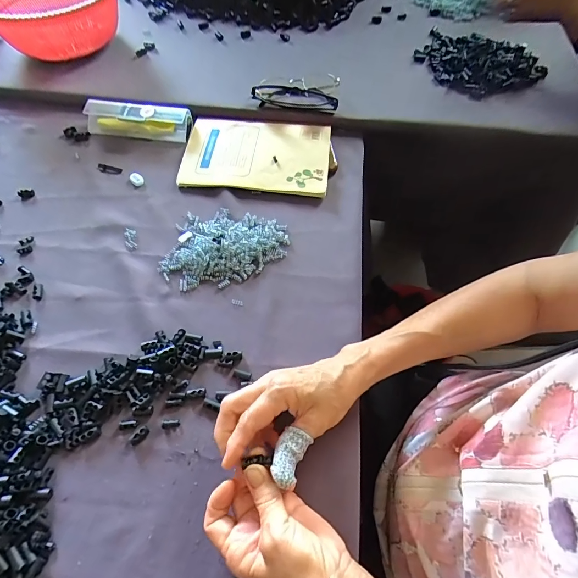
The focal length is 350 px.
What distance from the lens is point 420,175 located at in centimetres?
60.2

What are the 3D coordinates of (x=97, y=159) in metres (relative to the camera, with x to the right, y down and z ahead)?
(-0.283, -0.191, 0.516)

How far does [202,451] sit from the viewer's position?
0.329m

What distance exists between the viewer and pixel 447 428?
327 millimetres

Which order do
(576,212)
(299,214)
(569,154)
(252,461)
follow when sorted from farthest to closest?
(576,212) > (569,154) > (299,214) > (252,461)

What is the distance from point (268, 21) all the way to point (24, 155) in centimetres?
50.4

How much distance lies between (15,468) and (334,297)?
34.7 centimetres

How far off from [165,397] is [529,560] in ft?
1.034

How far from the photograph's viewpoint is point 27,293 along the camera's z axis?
40.9 cm

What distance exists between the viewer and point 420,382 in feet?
1.370

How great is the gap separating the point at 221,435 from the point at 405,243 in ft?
2.373

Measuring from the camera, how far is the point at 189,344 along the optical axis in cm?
37.3

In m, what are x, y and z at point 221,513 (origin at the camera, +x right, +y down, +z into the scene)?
(-0.054, 0.181, 0.281)

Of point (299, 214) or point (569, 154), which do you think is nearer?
point (299, 214)

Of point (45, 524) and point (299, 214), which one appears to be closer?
point (45, 524)

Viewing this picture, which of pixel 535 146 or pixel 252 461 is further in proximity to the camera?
pixel 535 146

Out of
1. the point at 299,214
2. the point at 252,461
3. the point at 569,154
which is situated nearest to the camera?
the point at 252,461

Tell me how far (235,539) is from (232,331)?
0.619 feet

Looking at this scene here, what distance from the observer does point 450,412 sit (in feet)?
1.193

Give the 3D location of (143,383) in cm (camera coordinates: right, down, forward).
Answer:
(-14.7, 9.5, 35.2)

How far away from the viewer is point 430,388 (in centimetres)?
41.7

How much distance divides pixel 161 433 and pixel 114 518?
0.246ft

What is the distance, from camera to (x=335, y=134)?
54.4 centimetres
